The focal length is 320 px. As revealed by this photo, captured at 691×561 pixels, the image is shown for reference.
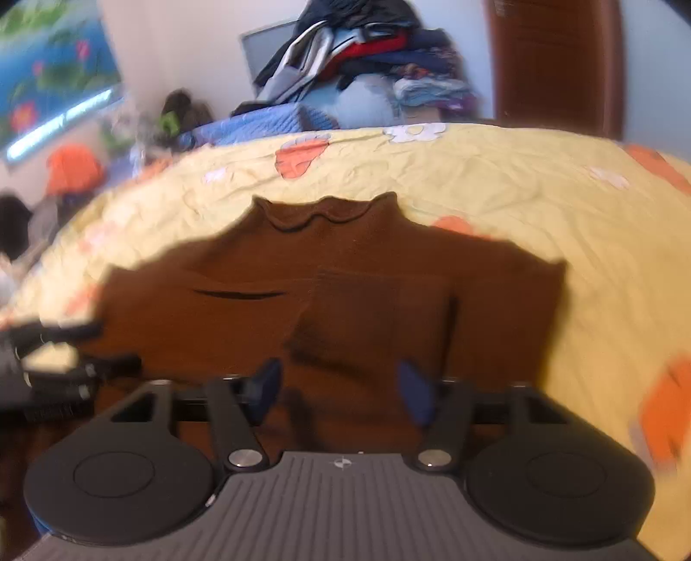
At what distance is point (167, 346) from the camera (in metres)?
0.22

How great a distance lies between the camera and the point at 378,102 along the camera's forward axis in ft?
5.12

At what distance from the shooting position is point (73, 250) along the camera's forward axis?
44.9 centimetres

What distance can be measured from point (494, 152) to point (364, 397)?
36.1cm

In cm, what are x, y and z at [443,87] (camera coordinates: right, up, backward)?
(57.8, 117.1, -151.5)

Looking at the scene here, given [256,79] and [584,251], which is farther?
[256,79]

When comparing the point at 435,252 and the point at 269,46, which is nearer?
the point at 435,252

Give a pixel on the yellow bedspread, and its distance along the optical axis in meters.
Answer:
[539, 194], 0.275 meters

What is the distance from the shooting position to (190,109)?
2181mm

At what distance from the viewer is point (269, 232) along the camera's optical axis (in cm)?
31.3

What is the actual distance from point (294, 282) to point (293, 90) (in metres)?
1.74

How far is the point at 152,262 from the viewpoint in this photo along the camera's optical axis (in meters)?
0.32

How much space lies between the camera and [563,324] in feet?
0.55

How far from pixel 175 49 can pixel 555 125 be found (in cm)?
307.9

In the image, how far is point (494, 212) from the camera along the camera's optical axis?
266 mm

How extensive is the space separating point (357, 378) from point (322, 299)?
0.220 feet

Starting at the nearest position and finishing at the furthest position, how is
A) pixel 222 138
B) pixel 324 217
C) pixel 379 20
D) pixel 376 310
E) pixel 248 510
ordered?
pixel 248 510, pixel 376 310, pixel 324 217, pixel 222 138, pixel 379 20

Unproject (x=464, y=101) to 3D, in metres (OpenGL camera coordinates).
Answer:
(0.744, 1.159, -1.615)
